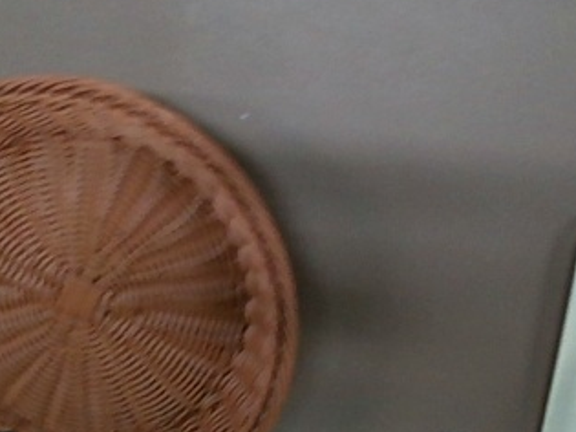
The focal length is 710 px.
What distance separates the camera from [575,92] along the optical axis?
0.432 meters

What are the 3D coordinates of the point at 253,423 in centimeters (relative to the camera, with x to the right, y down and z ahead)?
(-2.2, 12.8, 43.8)

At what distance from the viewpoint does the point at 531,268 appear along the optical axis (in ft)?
1.497

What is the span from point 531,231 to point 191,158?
0.219m

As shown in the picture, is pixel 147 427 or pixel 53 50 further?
pixel 147 427

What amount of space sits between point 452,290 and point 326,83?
0.515 feet

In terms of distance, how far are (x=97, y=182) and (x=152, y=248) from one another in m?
0.055

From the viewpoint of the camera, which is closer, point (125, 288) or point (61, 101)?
point (61, 101)

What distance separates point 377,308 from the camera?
18.56 inches

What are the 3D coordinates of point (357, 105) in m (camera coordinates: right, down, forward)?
(0.043, -0.069, 0.446)

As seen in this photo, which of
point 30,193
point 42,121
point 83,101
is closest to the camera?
point 83,101

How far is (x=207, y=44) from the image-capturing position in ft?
1.466

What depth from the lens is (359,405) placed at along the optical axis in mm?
487

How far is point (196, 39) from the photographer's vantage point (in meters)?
0.447

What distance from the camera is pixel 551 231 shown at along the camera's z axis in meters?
0.450

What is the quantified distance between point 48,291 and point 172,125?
0.161 metres

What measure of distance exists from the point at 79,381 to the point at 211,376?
3.68 inches

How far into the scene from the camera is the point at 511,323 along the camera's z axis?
0.465m

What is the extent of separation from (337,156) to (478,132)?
0.089 meters

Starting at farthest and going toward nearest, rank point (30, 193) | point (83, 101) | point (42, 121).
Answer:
point (30, 193)
point (42, 121)
point (83, 101)

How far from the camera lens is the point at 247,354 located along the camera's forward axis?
462 mm

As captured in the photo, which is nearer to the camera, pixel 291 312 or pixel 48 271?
pixel 291 312

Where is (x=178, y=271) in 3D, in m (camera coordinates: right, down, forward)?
(-0.072, 0.037, 0.467)
